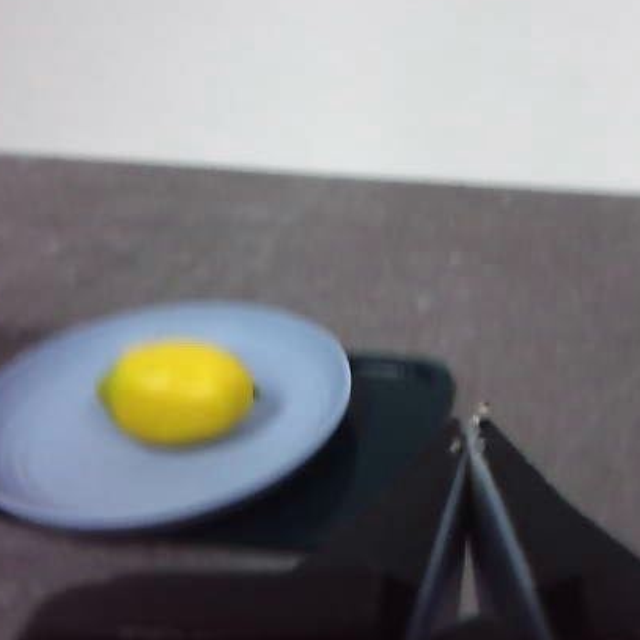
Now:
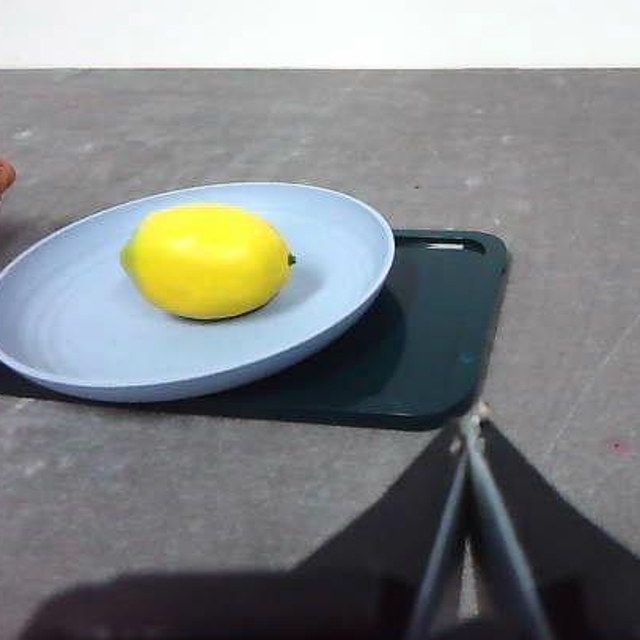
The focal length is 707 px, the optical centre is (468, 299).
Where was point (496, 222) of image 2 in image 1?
[443, 346]
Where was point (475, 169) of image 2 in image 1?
[426, 289]
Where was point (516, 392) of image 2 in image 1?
hidden
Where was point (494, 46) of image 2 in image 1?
[447, 163]
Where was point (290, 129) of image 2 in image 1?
[252, 238]
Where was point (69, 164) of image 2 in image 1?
[36, 266]
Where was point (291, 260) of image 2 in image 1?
[255, 393]
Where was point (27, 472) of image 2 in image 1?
[0, 595]
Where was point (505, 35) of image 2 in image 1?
[457, 154]
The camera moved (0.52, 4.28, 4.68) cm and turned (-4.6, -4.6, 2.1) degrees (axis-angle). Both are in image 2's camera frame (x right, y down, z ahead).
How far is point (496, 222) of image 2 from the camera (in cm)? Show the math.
Match in image 1: (443, 346)
Lens distortion: small
With the camera's turn undone = (443, 346) rotated by (4.6, 4.6, -2.1) degrees = (501, 289)
Parallax in y = 289 - 222 = 67 px
Pixels from centre = 289 - 299 = -10 px
Depth = (focal length * move down - pixels from centre * move ahead) / parallax = (707 * 4.28 - (-10) * 4.68) / 67 = (3025.96 - (-46.8)) / 67 = 3072.76 / 67 = 45.9 cm
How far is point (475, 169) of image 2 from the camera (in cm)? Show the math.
Match in image 1: (426, 289)
Lens distortion: small
With the camera's turn undone = (426, 289) rotated by (4.6, 4.6, -2.1) degrees = (481, 233)
Parallax in y = 233 - 169 = 64 px
Pixels from centre = 233 - 299 = -66 px
Depth = (focal length * move down - pixels from centre * move ahead) / parallax = (707 * 4.28 - (-66) * 4.68) / 64 = (3025.96 - (-308.88)) / 64 = 3334.84 / 64 = 52.1 cm
